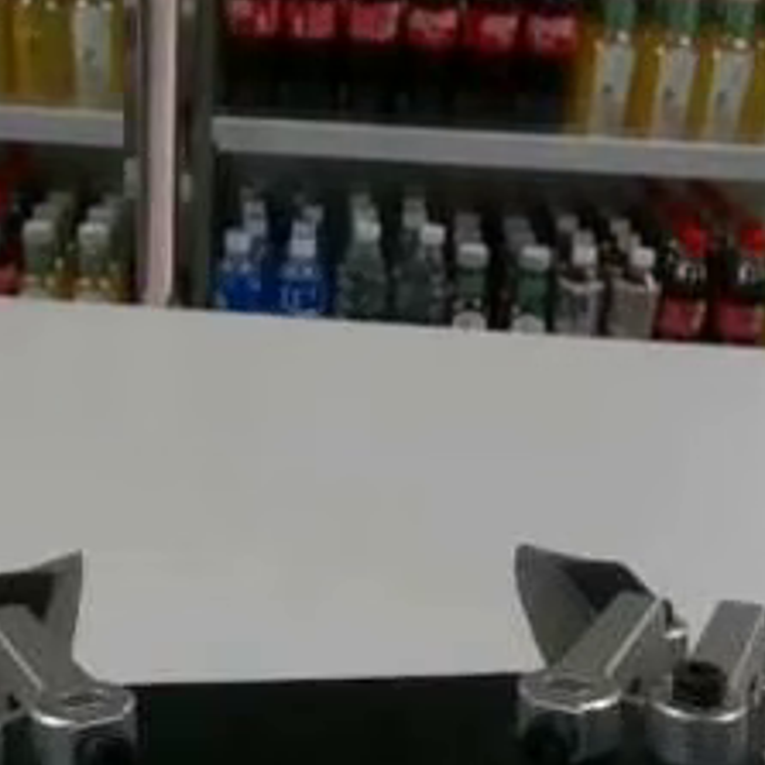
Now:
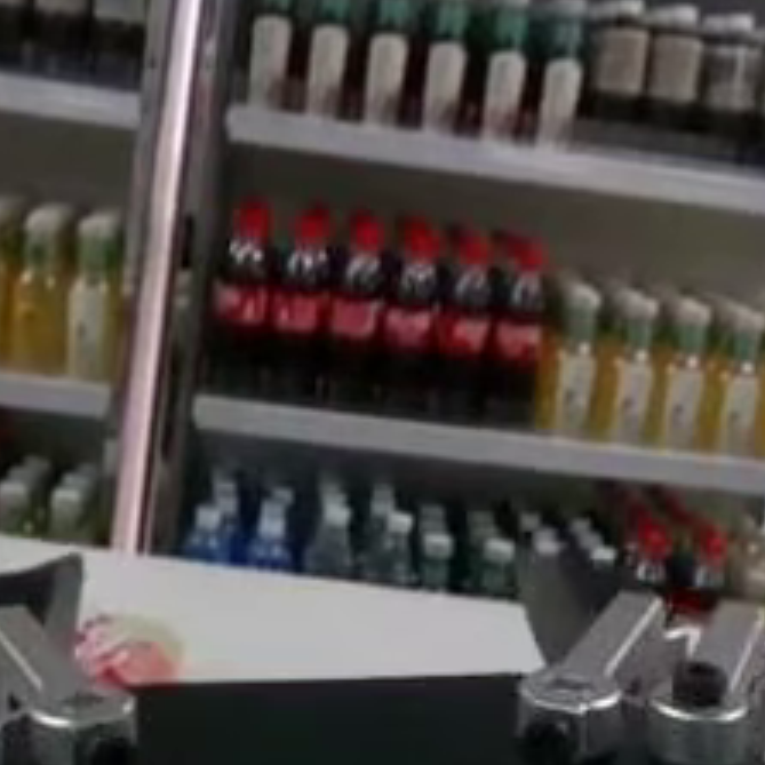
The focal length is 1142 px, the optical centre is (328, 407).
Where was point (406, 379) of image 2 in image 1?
[432, 83]
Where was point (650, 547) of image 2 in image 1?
[691, 245]
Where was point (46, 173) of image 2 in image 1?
out of view
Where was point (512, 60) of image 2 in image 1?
out of view
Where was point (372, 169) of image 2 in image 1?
out of view
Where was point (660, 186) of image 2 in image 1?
out of view
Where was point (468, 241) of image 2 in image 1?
out of view
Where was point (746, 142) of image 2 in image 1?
out of view
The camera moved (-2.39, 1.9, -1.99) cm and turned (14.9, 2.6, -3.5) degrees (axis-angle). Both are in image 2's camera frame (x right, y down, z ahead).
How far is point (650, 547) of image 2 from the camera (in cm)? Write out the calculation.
Same point in image 1: (691, 245)
Lens distortion: small
Without the rotation = (691, 245) rotated by (-14.9, -2.6, 3.5) degrees = (634, 564)
Shift in y = 564 − 547 = 17 px
Pixels from centre = 564 − 407 = 157 px
Depth = (focal length × move down − pixels from centre × move ahead) ÷ shift = (1142 × 1.9 − 157 × (-1.99)) ÷ 17 = (2169.8 − (-312.43)) ÷ 17 = 2482.23 ÷ 17 = 146.0 cm
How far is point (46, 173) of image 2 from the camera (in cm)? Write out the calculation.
Same point in image 1: out of view, so can't triangulate
Depth by eye ≈ 165.6 cm
